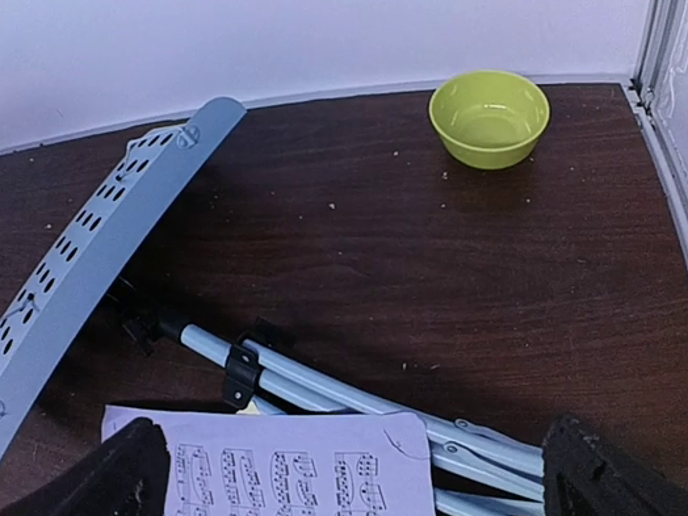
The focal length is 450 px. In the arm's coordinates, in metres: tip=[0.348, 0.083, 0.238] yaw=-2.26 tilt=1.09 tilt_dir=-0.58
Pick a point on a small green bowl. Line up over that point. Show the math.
Small green bowl: at (490, 114)
Where the gripper would land: (421, 483)
Gap right in the picture ≈ 0.103 m
Gap up in the picture ≈ 0.329 m
Picture right, in the arm's axes = (cos(yaw), sin(yaw)) = (cos(-2.26), sin(-2.26)) = (-0.636, -0.772)
Picture up, in the arm's axes = (-sin(yaw), cos(yaw)) = (0.772, -0.636)
Move = gap right × picture right + gap up × picture up = 0.103 × (-0.636, -0.772) + 0.329 × (0.772, -0.636) = (0.188, -0.289) m
Target = tip + move = (0.348, 0.083) + (0.188, -0.289) = (0.536, -0.206) m
Distance to move = √(0.188² + (-0.289)²) = 0.345 m
Already lined up (within 0.02 m)? 0.345 ≥ 0.02, so no
